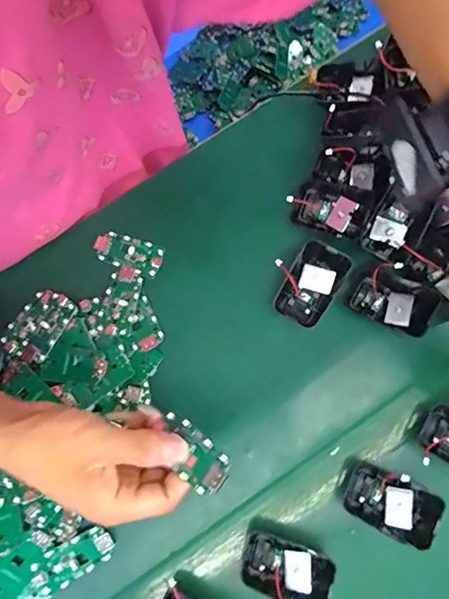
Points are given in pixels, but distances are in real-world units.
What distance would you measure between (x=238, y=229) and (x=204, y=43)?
63.9 centimetres

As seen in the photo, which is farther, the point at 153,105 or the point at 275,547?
the point at 153,105

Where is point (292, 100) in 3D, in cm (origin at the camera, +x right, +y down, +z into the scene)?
(6.7, -19.5, 44.8)

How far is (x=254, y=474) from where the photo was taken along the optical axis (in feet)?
1.216

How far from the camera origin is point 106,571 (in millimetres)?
374

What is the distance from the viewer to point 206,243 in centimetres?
43.4

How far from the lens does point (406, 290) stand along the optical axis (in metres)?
0.378

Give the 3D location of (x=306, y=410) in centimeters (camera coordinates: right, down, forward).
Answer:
(7.0, 9.4, 37.9)

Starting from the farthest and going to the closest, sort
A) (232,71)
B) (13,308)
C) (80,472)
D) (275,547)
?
1. (232,71)
2. (13,308)
3. (275,547)
4. (80,472)

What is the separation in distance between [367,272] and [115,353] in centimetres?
23.0

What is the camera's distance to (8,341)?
0.409 metres

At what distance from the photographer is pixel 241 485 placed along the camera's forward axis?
0.369 metres

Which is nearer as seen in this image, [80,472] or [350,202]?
[80,472]

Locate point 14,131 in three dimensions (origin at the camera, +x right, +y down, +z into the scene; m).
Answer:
(-0.125, -0.100, 0.273)

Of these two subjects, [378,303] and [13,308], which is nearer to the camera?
[378,303]

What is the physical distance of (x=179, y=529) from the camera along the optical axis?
0.372m

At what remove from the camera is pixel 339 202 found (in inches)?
15.67

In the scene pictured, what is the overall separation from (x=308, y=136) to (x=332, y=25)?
0.618m

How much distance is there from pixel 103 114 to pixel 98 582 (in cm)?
39.1

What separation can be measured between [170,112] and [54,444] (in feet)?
0.942

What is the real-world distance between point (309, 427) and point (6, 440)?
231 millimetres

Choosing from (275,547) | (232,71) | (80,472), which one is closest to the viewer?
(80,472)

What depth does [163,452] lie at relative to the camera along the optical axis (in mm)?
289
